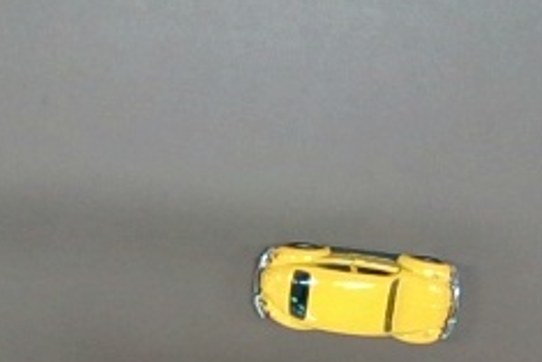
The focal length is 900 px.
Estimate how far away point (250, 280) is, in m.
0.511
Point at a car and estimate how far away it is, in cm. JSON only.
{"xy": [354, 293], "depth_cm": 47.7}
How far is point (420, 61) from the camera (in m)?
0.484
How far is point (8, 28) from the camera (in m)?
0.479
